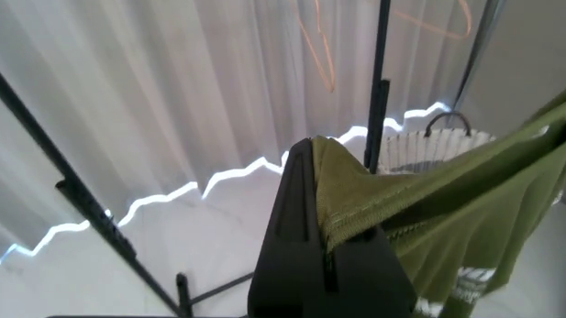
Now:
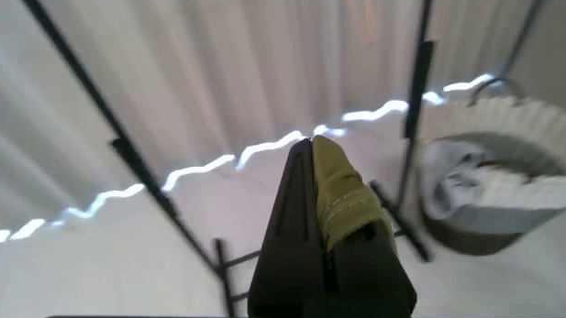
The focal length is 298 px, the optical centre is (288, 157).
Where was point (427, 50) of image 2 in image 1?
[382, 89]
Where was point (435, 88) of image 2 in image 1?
[394, 115]
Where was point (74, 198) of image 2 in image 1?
[19, 237]
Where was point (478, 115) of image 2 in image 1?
[432, 145]
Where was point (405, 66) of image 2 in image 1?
[365, 95]
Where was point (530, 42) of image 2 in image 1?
[475, 76]
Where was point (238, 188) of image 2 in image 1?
[203, 218]
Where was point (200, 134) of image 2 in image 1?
[162, 162]
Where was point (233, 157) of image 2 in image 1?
[197, 185]
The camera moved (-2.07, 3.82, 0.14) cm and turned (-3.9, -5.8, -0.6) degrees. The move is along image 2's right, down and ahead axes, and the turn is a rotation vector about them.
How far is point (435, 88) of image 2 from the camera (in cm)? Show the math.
Same point in image 1: (394, 115)
Lens distortion: small
Corrected for the turn = (394, 115) rotated by (3.9, 5.8, 0.6) degrees = (432, 93)
Disparity in y = 93 - 88 = 5 px, too small to triangulate
Depth ≈ 171.0 cm
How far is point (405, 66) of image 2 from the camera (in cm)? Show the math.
Same point in image 1: (365, 95)
Lens distortion: small
Corrected for the turn = (365, 95) rotated by (3.9, 5.8, 0.6) degrees = (401, 72)
Disparity in y = 72 - 66 = 6 px, too small to triangulate
Depth ≈ 155.1 cm
